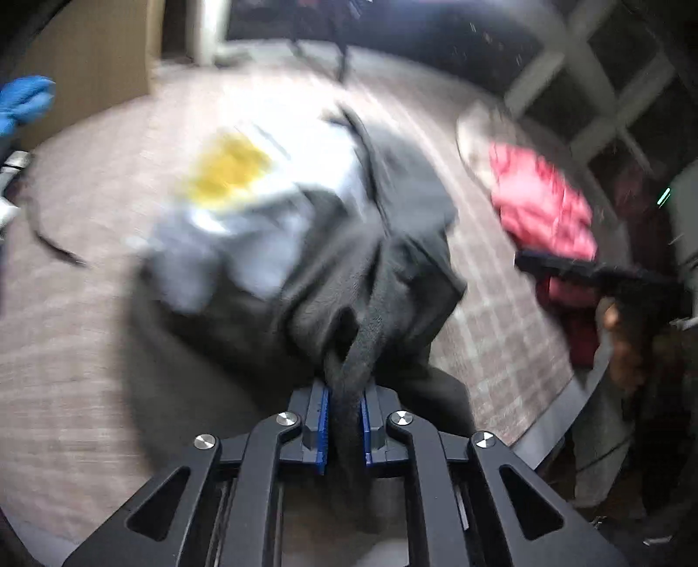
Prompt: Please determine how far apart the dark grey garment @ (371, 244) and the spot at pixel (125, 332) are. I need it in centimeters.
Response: 17.3

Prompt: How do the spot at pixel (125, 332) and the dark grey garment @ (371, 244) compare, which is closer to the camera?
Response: dark grey garment @ (371, 244)

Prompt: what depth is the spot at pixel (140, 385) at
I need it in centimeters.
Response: 12.9

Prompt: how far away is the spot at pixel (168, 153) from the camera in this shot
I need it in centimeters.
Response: 20.3

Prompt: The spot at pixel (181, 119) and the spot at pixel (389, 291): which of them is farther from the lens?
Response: spot at pixel (181, 119)

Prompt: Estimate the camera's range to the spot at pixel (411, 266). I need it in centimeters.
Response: 11.2

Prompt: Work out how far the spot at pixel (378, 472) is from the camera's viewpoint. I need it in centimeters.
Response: 6.3

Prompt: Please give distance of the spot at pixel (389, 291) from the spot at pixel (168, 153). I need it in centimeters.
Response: 26.3

